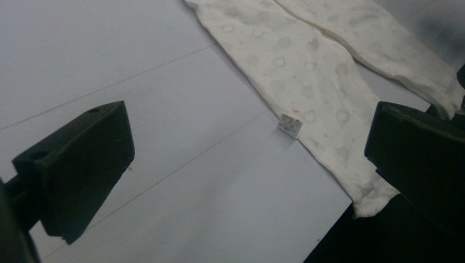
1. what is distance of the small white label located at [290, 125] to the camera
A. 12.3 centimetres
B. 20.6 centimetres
B
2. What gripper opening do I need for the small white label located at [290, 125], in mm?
19 millimetres
